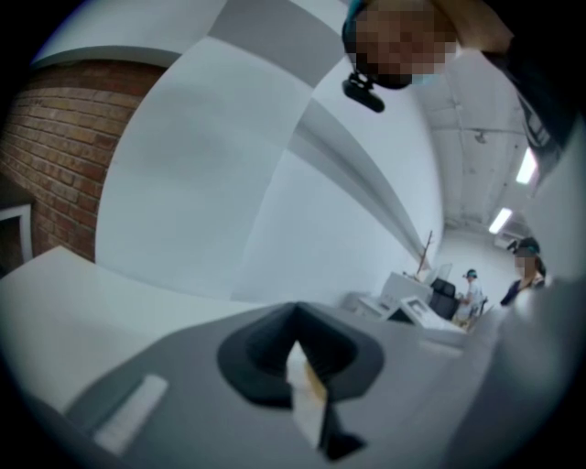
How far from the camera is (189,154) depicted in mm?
237

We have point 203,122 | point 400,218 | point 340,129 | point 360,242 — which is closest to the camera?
point 203,122

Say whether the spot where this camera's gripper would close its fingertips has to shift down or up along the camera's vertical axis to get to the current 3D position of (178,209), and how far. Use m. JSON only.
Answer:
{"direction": "up", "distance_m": 0.110}

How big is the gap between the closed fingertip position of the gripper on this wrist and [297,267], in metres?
0.569

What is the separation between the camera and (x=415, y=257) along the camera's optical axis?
6.117ft

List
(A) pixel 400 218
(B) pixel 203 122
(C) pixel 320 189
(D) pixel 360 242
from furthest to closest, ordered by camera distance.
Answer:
1. (A) pixel 400 218
2. (D) pixel 360 242
3. (C) pixel 320 189
4. (B) pixel 203 122

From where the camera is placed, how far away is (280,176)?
1.722 feet

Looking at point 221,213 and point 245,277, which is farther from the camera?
point 245,277

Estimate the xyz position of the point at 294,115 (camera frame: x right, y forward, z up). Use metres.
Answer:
(0.001, 0.322, 0.338)

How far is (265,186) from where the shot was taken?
33.9 centimetres

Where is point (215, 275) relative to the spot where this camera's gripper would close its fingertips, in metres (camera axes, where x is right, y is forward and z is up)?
(-0.213, 0.216, -0.054)

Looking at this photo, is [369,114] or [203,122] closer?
[203,122]

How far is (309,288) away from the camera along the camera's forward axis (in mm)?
746

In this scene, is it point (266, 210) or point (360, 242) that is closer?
point (266, 210)

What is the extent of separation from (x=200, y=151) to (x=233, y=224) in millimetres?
189

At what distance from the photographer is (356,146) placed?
0.512 metres

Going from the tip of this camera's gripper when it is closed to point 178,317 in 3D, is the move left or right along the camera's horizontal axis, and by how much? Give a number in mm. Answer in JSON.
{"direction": "left", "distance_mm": 257}

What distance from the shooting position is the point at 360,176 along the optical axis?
2.446 ft

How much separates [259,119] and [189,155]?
0.190 m

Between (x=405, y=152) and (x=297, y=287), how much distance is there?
1145 millimetres

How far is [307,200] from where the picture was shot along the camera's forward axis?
60.8 cm

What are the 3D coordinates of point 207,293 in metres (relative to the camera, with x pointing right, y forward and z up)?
(-0.234, 0.321, -0.161)

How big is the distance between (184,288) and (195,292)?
0.031m

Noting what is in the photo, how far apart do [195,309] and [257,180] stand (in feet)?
1.151

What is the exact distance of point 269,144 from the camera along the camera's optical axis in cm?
31.5

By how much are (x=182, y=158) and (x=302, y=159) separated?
452 millimetres

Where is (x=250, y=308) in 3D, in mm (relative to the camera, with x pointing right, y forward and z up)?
(-127, 366, -217)
